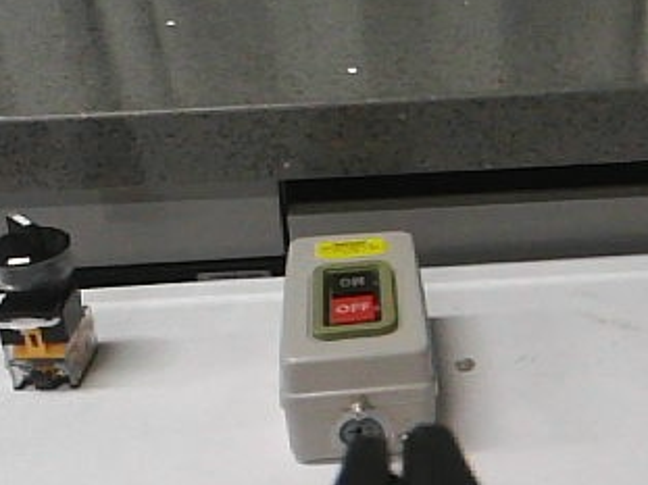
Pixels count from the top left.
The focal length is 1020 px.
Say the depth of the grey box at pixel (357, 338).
It's roughly 0.388 meters from the lens.

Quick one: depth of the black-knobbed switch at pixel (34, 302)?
It's roughly 0.441 meters from the lens.

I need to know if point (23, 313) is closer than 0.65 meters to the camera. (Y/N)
Y.

